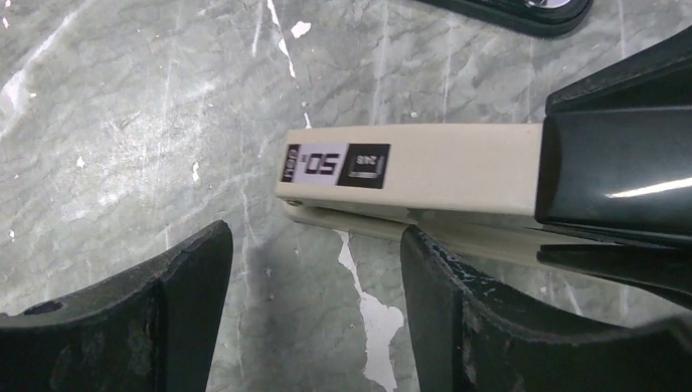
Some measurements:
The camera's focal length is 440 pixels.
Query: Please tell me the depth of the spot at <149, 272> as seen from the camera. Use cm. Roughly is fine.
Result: Around 10 cm.
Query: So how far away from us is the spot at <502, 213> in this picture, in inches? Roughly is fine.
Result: I'd estimate 4 in.
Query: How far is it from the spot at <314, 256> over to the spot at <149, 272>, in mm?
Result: approx 81 mm
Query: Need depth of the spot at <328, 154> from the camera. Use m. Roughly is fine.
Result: 0.13 m, roughly.
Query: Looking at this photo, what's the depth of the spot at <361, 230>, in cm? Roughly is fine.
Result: 17 cm from the camera.
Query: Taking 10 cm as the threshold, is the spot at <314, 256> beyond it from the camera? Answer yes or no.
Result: yes
